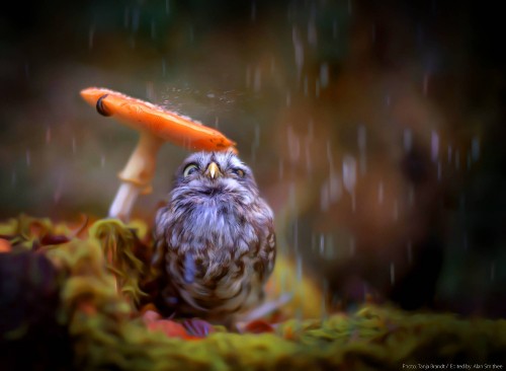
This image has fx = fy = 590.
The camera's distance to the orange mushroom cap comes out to 53 centimeters.
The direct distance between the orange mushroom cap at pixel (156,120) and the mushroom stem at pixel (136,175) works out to 9 centimeters.
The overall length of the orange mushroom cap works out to 15 centimeters.
